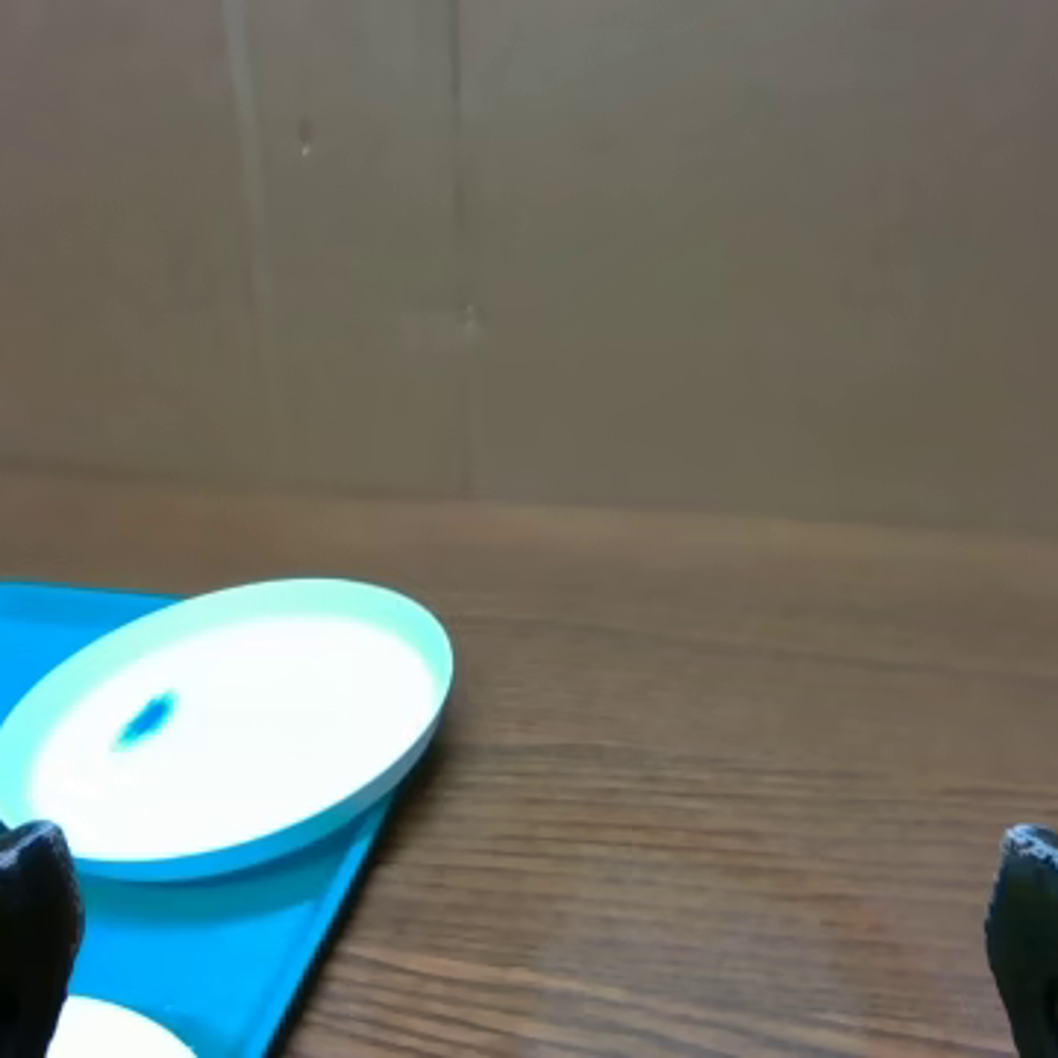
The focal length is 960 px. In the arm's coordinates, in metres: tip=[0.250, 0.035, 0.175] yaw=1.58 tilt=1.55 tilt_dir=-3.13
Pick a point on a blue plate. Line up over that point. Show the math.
Blue plate: pixel (224, 756)
Where the gripper would land: below the picture
Gap right in the picture: about -0.131 m
Gap up in the picture: about 0.242 m
Picture right, in the arm's axes = (cos(yaw), sin(yaw)) = (cos(1.58), sin(1.58)) = (-0.009, 1.000)
Picture up, in the arm's axes = (-sin(yaw), cos(yaw)) = (-1.000, -0.009)
Move = gap right * picture right + gap up * picture up = -0.131 * (-0.009, 1.000) + 0.242 * (-1.000, -0.009) = (-0.241, -0.133) m
New position = tip + move = (0.250, 0.035) + (-0.241, -0.133) = (0.009, -0.098) m
Distance to move = sqrt((-0.241)^2 + (-0.133)^2) = 0.275 m
Lined up to begin with (within 0.02 m)? 0.275 >= 0.02, so no
